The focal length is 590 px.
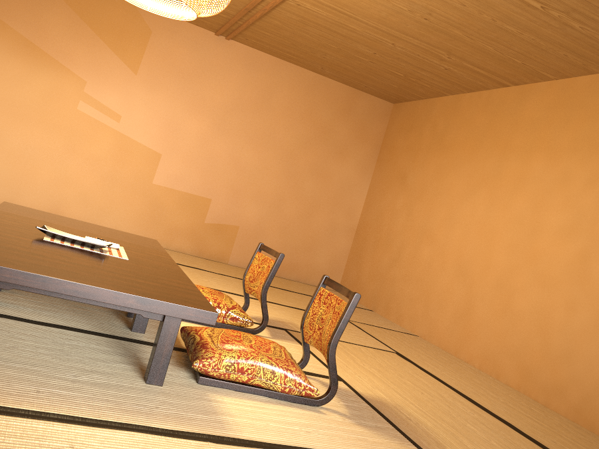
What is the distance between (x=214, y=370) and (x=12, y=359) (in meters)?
0.77

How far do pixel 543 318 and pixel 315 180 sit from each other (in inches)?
138

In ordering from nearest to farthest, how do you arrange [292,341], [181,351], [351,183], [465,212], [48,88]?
1. [181,351]
2. [292,341]
3. [465,212]
4. [48,88]
5. [351,183]

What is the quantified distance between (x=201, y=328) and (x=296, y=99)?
15.3 ft

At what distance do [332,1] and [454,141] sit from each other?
2.13 metres

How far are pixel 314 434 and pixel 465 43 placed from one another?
3.56 m

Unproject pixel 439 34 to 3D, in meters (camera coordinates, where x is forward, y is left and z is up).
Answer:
(4.72, -1.11, 1.51)

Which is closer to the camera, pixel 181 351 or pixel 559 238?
pixel 181 351

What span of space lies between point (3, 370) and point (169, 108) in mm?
4890

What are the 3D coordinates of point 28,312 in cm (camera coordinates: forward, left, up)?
(279, 129, -42)

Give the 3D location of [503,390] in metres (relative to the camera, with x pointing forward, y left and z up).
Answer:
(4.32, -1.49, -1.21)

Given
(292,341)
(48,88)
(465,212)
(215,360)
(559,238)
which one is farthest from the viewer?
(48,88)

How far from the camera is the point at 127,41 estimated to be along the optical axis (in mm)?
6328

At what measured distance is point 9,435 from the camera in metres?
1.61

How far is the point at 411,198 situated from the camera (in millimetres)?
6525

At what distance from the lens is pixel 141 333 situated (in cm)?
299

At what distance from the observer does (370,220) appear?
7259mm

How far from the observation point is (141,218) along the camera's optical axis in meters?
6.60

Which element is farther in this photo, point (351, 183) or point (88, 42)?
point (351, 183)

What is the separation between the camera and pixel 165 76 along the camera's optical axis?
256 inches

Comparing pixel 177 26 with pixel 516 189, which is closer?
pixel 516 189

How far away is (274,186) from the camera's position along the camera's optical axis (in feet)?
23.3

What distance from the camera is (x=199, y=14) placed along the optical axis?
10.7ft
